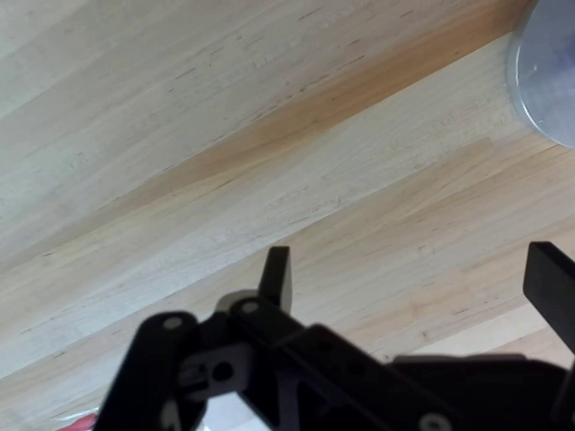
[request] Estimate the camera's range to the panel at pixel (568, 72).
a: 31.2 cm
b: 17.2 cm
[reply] a
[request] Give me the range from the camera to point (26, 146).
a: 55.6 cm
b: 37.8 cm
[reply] b
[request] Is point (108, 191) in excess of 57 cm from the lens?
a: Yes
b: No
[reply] b
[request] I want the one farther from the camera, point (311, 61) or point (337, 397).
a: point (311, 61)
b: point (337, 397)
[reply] a
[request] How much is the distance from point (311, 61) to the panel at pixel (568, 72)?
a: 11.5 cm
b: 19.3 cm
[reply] b
